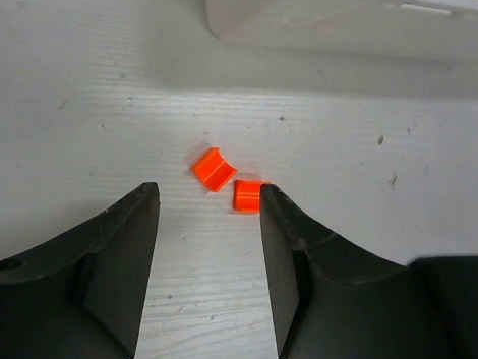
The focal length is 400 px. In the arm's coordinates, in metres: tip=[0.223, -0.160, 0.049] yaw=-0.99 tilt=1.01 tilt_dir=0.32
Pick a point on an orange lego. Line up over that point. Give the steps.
Orange lego: pixel (213, 171)
Spot straight below the gripper: (181, 189)
Gap right in the picture ≈ 0.014 m
Gap up in the picture ≈ 0.009 m
Picture right, in the arm's axes = (cos(yaw), sin(yaw)) = (cos(-0.99), sin(-0.99)) = (0.549, -0.836)
Picture up, in the arm's axes = (-sin(yaw), cos(yaw)) = (0.836, 0.549)
Move = gap right × picture right + gap up × picture up = 0.014 × (0.549, -0.836) + 0.009 × (0.836, 0.549) = (0.015, -0.007) m
Target = tip + move = (0.223, -0.160) + (0.015, -0.007) = (0.238, -0.167) m
Length of the move = √(0.015² + (-0.007)²) = 0.017 m
Lined up already (within 0.02 m)? 0.017 < 0.02, so yes
